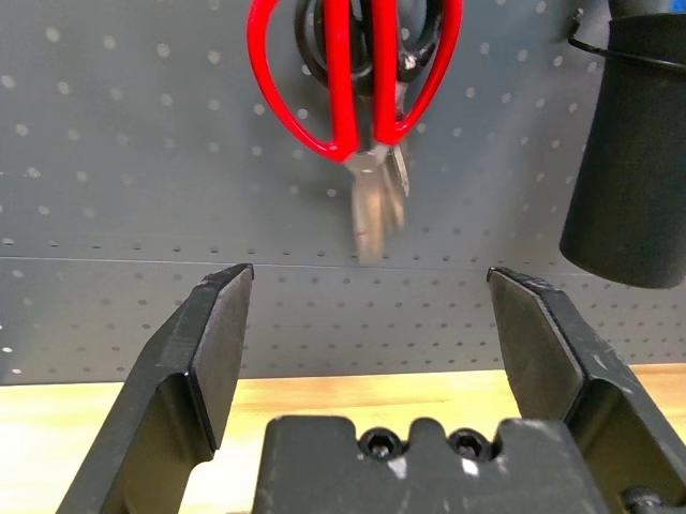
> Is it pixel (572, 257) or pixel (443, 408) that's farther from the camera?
Of pixel (572, 257) and pixel (443, 408), the one sitting further away is pixel (443, 408).
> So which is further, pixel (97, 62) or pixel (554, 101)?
In this photo, of pixel (97, 62) and pixel (554, 101), the more distant one is pixel (554, 101).
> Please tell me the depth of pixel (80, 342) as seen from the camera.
Seen from the camera, pixel (80, 342) lies at a depth of 0.307 meters.
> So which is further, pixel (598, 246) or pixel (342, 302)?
Seen from the camera, of pixel (598, 246) and pixel (342, 302) the further one is pixel (342, 302).
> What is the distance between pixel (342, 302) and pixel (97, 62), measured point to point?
The 3D distance between pixel (342, 302) and pixel (97, 62) comes to 0.216 meters.
